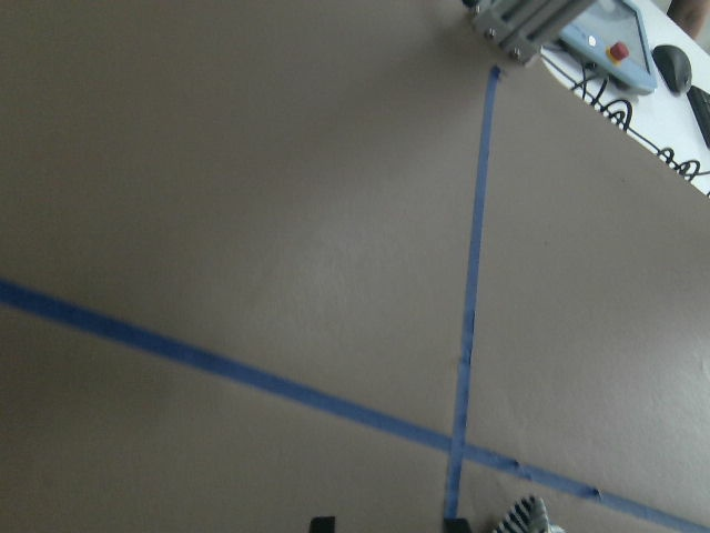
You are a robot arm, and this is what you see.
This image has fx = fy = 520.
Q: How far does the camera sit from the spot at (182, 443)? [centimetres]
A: 22.8 centimetres
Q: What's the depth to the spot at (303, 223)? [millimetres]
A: 297 millimetres
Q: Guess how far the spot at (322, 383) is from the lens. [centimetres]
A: 27.0 centimetres
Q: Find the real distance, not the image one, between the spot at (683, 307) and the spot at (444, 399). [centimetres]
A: 33.2 centimetres
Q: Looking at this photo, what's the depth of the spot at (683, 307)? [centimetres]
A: 50.1 centimetres
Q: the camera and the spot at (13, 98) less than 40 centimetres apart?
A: yes
